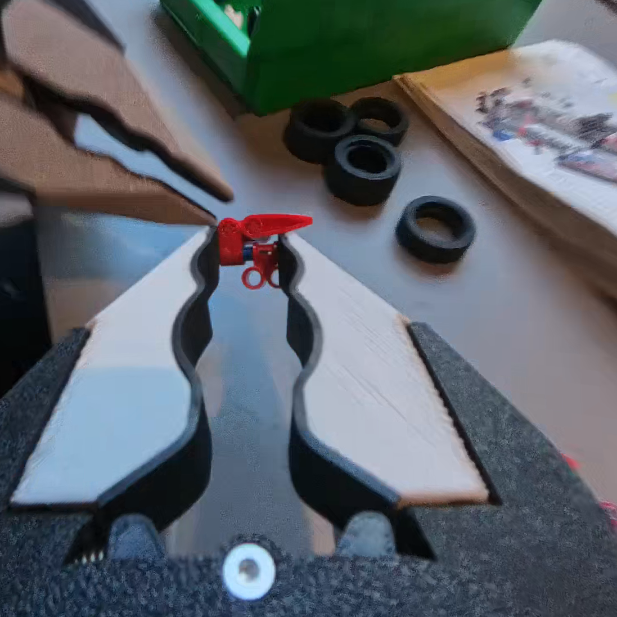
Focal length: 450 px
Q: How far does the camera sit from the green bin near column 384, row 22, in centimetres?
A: roughly 30.4 cm
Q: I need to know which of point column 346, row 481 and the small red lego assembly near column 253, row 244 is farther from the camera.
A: the small red lego assembly near column 253, row 244
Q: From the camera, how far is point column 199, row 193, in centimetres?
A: roughly 26.1 cm
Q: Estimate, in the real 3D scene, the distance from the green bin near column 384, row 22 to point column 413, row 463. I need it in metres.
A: roughly 0.320 m
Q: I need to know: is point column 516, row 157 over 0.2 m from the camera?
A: yes
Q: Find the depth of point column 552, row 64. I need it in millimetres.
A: roughly 398 mm
